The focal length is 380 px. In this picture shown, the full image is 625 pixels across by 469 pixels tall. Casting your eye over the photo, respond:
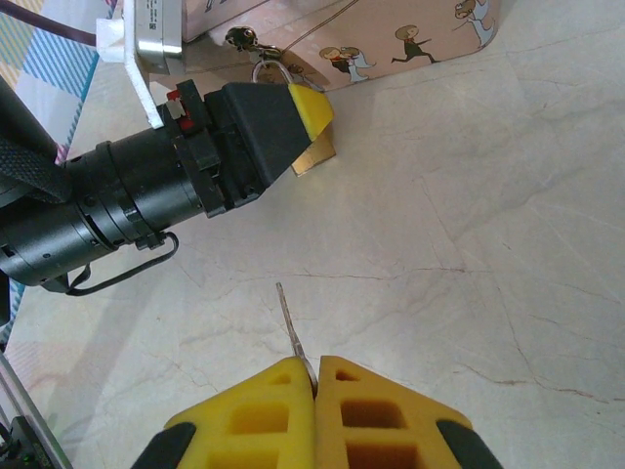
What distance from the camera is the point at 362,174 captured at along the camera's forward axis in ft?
0.79

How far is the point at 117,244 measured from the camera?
0.21 metres

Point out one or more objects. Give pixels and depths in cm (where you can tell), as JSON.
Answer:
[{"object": "key", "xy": [288, 322]}, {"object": "bare table", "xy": [469, 195], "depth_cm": 19.7}]

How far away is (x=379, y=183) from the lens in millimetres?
232

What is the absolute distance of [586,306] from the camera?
15.7cm

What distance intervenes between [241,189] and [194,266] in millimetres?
142

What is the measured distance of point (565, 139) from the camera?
175 millimetres

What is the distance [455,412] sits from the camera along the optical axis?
65 millimetres

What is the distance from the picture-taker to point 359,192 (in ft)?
0.79

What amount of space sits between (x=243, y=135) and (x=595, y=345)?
0.19 metres

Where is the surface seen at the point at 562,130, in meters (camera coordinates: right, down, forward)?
(0.118, -0.049, 0.177)

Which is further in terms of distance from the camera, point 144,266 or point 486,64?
point 144,266

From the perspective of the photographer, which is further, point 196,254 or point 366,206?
point 196,254

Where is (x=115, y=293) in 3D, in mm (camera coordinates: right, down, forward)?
(-205, 61, 406)

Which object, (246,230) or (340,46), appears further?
(246,230)

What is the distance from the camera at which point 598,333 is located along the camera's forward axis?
0.501 ft

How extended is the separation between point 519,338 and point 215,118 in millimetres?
183

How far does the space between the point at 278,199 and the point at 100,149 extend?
0.12 metres
